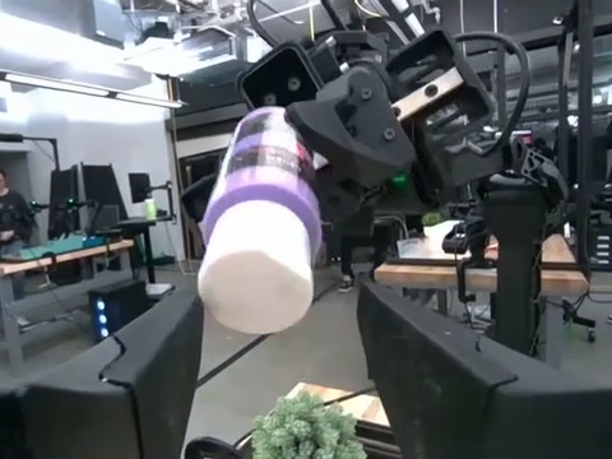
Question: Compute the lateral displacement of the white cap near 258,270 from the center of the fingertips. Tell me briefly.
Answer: 0.3 inches left, roughly.

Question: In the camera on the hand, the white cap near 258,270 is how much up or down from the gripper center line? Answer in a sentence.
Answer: Jog 0.7 inches up.

